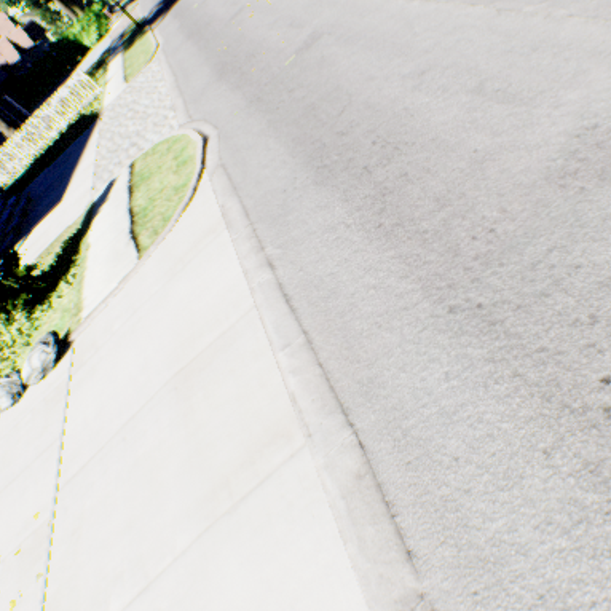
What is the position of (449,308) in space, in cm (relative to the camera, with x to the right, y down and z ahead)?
(118, 2, 403)

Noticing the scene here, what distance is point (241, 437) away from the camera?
481 cm

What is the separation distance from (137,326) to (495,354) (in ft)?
18.1

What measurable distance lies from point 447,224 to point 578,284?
1.50m

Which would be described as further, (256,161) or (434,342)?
(256,161)

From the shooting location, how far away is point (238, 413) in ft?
16.5

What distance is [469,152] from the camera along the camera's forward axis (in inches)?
194

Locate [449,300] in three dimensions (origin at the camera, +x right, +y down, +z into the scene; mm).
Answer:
(1198, -45, 4074)

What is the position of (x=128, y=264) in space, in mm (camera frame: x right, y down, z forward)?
(-2951, -747, 9260)

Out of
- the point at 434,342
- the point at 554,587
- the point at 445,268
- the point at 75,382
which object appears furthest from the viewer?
the point at 75,382

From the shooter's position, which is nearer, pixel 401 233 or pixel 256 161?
pixel 401 233

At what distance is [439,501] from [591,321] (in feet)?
5.02

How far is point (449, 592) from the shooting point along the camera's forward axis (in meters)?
2.91

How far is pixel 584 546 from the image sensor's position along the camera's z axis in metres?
2.56

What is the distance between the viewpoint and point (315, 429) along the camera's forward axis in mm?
4284

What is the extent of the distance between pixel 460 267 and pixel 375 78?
4.36 meters

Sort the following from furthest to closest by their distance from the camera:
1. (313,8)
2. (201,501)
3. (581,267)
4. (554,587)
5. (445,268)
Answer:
(313,8), (201,501), (445,268), (581,267), (554,587)

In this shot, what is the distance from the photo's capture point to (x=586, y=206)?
3644 mm

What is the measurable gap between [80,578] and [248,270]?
352 centimetres

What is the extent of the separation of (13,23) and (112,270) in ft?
247

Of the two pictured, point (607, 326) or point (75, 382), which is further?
point (75, 382)

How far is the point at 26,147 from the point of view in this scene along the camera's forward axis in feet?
90.8

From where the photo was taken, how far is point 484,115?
5.10 metres
